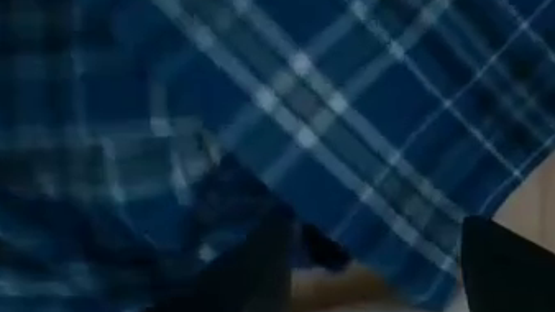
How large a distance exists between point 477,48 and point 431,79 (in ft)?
0.066

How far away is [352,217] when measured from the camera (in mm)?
176

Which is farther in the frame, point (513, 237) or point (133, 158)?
point (133, 158)

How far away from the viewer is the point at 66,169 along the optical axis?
202mm

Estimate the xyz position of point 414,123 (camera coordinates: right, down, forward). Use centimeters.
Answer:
(4.7, -1.1, 17.6)

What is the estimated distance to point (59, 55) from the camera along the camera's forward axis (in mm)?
201

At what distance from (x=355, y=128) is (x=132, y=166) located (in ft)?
0.269

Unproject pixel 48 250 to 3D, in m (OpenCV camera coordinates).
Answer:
(-0.085, 0.035, 0.208)

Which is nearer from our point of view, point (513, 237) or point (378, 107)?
point (513, 237)

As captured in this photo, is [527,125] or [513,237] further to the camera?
[527,125]

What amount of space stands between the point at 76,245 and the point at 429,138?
0.136m

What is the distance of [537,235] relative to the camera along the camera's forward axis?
20.2 cm

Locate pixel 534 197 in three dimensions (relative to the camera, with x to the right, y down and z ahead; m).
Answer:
(0.102, 0.017, 0.201)

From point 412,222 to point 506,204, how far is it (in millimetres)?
49

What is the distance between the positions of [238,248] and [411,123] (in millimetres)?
104

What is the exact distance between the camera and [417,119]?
0.176m

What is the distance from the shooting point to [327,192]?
0.174m

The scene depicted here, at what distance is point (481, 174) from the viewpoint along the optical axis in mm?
186

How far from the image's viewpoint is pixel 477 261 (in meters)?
0.093

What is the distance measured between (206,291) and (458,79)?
0.134 metres

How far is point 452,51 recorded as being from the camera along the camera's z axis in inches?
6.89
